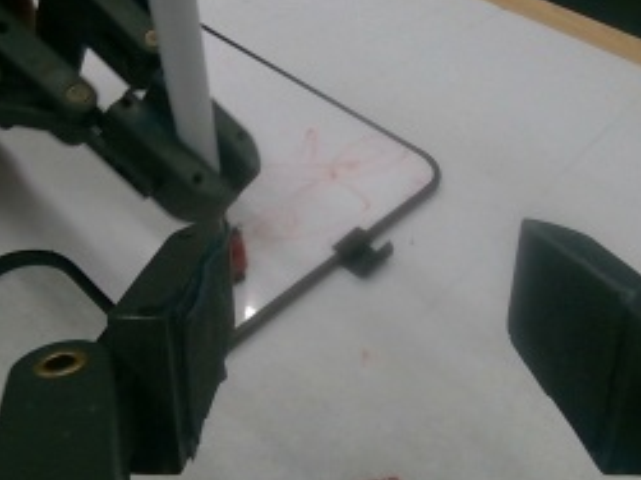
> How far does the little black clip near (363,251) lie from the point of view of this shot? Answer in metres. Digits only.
0.222
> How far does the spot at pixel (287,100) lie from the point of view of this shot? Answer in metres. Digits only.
0.294
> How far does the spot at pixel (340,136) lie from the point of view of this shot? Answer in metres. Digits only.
0.278
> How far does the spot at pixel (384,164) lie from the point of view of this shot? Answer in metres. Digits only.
0.265
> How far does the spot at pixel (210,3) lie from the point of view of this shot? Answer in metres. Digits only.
0.373
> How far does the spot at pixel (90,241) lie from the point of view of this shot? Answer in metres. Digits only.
0.213
